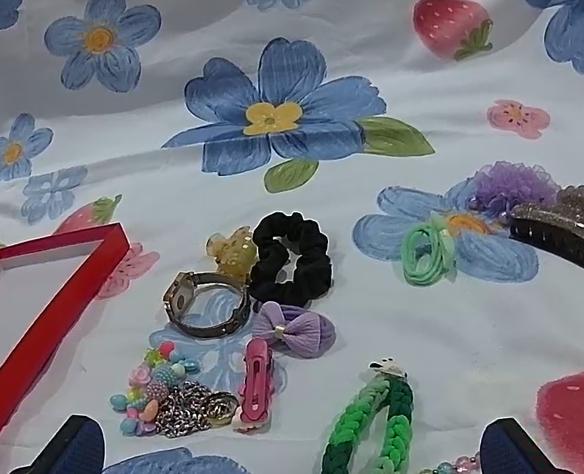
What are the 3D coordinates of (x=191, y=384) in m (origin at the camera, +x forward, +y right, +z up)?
(0.264, -0.062, -0.090)

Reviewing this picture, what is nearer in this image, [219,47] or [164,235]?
[164,235]

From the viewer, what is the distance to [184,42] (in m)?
0.604

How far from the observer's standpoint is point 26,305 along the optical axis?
37.7 centimetres

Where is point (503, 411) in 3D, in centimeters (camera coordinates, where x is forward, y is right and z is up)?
(20.1, 10.9, -8.7)

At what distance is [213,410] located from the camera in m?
0.243

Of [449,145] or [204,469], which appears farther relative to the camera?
[449,145]

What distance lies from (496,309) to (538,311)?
0.093 feet

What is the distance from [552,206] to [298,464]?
0.265 meters

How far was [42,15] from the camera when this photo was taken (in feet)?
1.857

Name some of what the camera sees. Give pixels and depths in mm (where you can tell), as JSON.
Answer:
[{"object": "purple bow", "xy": [298, 333], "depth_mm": 266}, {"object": "pink hair clip", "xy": [258, 388], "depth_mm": 242}, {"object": "silver chain", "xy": [184, 406]}, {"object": "purple frilly scrunchie", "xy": [512, 186], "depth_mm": 339}, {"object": "black scrunchie", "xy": [291, 256]}, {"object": "wristwatch", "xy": [207, 307], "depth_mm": 319}]

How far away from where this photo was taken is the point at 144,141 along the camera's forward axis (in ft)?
1.959

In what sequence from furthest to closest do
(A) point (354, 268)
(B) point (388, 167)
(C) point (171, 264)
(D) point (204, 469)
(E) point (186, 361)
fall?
(B) point (388, 167)
(C) point (171, 264)
(A) point (354, 268)
(E) point (186, 361)
(D) point (204, 469)

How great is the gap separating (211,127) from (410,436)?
491mm

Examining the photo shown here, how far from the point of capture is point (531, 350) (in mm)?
229

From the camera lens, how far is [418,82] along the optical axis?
569mm

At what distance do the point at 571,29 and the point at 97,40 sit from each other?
2.217 ft

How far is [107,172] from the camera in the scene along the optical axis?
0.551m
